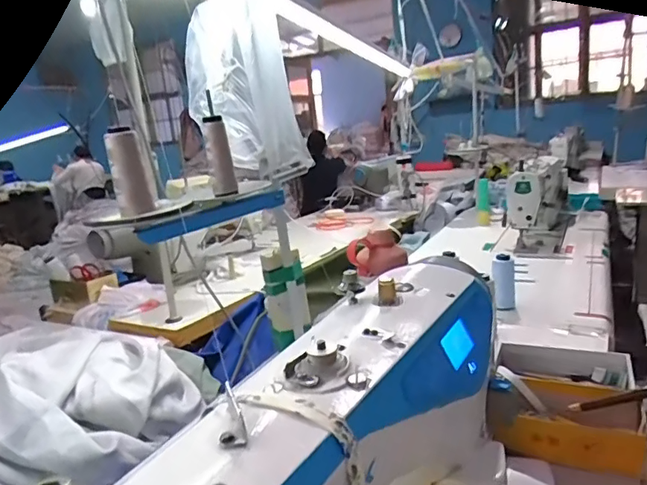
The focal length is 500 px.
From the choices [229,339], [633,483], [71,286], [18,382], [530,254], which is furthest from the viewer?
[530,254]

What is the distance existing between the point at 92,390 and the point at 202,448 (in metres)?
0.58

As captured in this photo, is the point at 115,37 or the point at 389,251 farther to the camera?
the point at 115,37

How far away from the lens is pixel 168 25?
1141 mm

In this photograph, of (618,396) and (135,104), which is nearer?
(618,396)

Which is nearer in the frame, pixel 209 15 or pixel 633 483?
pixel 633 483

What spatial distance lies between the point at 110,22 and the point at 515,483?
103.0cm

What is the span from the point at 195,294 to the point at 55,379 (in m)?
0.59

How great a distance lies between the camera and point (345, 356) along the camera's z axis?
337 mm

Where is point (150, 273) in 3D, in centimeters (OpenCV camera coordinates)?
(-46.7, 8.4, 134.2)

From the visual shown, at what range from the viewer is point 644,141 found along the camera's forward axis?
2.48 meters

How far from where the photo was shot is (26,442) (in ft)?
2.17

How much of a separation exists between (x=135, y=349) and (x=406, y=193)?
62.05 inches

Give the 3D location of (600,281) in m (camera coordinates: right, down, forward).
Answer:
(0.734, 0.104, 1.312)

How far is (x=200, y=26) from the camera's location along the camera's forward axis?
75.0cm

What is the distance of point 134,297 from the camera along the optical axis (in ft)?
4.09

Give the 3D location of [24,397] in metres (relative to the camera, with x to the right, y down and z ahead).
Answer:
(-0.419, 0.218, 0.697)

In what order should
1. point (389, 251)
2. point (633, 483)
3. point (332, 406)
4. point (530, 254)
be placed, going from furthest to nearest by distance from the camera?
1. point (530, 254)
2. point (389, 251)
3. point (633, 483)
4. point (332, 406)

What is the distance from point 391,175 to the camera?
243.8 centimetres

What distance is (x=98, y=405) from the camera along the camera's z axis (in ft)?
2.44

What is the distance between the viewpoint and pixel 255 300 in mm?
1196

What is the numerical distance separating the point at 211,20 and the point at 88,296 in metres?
0.81

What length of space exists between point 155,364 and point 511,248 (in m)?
1.06
